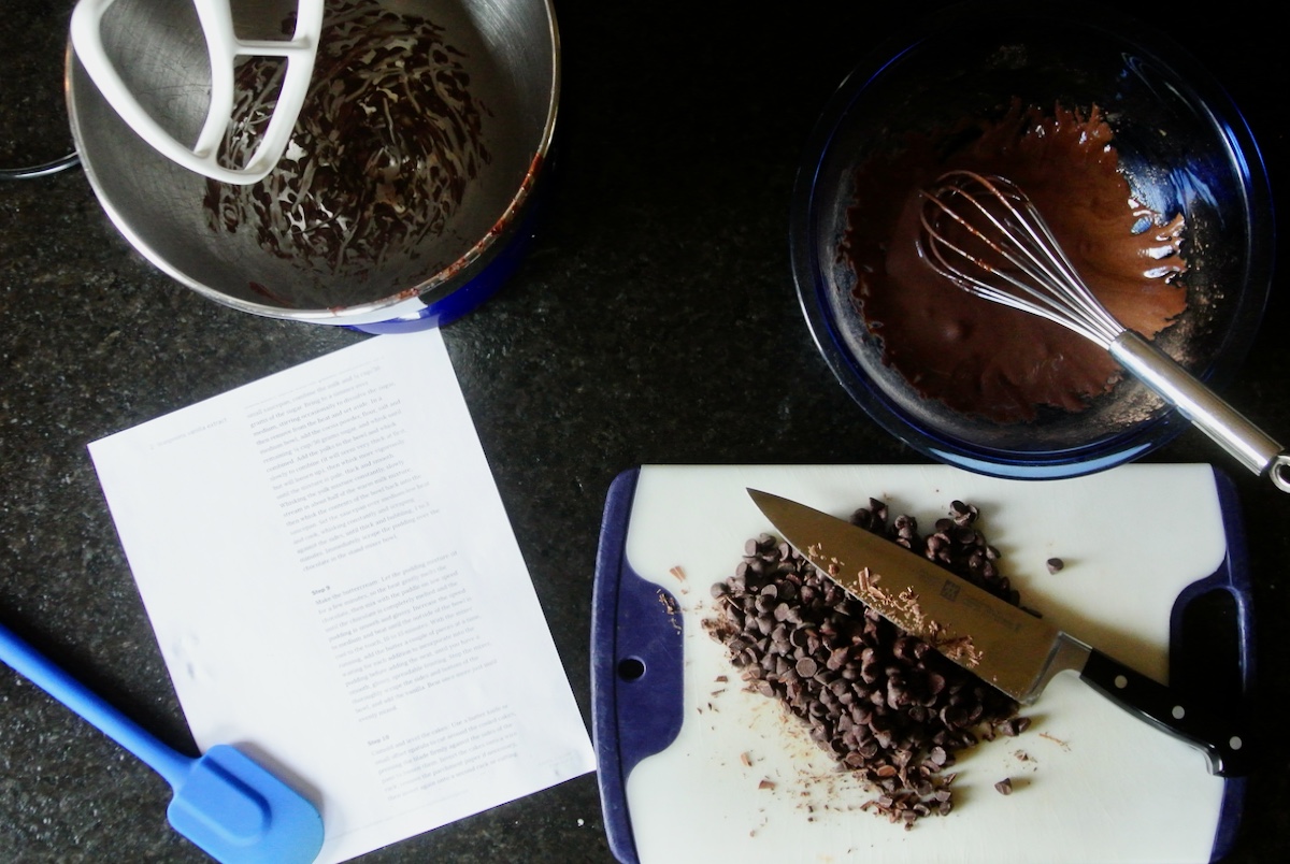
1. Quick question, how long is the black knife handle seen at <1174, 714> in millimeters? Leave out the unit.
111
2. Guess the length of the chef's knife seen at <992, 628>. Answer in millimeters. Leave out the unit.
328
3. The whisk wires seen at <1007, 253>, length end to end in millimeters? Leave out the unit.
137
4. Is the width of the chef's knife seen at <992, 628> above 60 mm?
No
